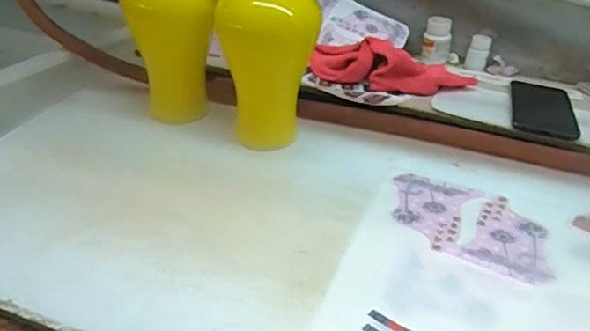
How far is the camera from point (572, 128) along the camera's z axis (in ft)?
2.062

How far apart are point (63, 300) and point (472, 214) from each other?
1.197 feet

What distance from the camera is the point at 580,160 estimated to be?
590mm

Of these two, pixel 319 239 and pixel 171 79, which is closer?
pixel 319 239

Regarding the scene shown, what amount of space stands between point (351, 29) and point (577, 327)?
0.519 m

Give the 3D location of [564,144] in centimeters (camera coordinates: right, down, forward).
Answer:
(30.5, -2.3, 60.7)

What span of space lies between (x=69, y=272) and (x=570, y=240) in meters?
0.437

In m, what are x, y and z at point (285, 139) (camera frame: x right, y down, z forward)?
(-0.011, -0.030, 0.618)

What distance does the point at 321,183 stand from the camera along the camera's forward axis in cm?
56.0

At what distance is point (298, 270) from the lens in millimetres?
444

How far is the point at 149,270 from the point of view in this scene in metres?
0.436

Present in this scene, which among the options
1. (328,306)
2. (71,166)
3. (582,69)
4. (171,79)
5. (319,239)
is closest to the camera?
(328,306)

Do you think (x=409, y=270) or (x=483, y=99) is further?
(x=483, y=99)

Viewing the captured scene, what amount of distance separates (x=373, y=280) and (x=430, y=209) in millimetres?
116

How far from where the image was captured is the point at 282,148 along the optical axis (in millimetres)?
612

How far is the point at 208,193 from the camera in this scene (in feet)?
1.735

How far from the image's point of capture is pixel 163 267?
43.8 centimetres

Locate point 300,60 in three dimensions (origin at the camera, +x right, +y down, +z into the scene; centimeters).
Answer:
(0.6, -11.0, 56.3)

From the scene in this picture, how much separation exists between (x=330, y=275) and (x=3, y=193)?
32.4 centimetres

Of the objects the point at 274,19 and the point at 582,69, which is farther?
the point at 582,69

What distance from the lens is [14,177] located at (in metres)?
0.535

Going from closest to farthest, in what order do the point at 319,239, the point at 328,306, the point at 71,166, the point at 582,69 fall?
the point at 328,306
the point at 319,239
the point at 71,166
the point at 582,69

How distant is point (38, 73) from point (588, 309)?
2.047ft
